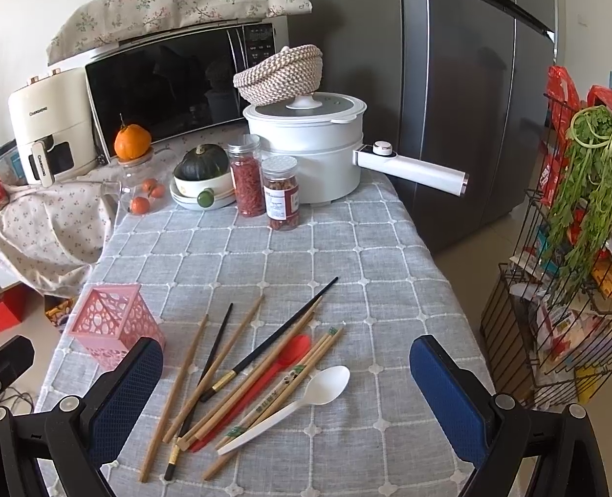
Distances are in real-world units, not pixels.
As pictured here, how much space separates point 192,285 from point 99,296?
150mm

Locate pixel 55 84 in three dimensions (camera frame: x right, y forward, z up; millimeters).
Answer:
(-578, 440, 393)

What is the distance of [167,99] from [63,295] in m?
0.597

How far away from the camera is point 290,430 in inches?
10.40

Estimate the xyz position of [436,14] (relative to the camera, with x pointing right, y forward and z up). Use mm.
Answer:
(258, 408, 447)

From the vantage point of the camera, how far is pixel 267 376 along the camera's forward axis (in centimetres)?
31.0

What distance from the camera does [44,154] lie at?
46.5 centimetres

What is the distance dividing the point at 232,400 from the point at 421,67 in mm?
638

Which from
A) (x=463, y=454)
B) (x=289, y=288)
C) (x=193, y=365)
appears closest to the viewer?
(x=463, y=454)

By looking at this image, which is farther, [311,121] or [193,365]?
[311,121]

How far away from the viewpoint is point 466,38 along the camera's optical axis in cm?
47.0

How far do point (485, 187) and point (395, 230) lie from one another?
1.809ft

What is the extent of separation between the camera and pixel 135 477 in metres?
0.207

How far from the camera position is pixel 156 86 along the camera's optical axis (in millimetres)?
539

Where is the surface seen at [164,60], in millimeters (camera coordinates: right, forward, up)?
(-300, 511, 414)

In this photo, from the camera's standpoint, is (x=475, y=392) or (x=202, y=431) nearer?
(x=475, y=392)

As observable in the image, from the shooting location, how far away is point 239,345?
34.9 centimetres

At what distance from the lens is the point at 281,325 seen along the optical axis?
372 millimetres

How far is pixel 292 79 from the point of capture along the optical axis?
0.459 m

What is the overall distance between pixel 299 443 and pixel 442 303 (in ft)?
0.848

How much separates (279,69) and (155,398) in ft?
1.711

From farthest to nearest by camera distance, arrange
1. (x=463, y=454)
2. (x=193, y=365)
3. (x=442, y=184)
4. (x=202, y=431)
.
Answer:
(x=442, y=184)
(x=193, y=365)
(x=202, y=431)
(x=463, y=454)

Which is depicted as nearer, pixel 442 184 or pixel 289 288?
pixel 289 288
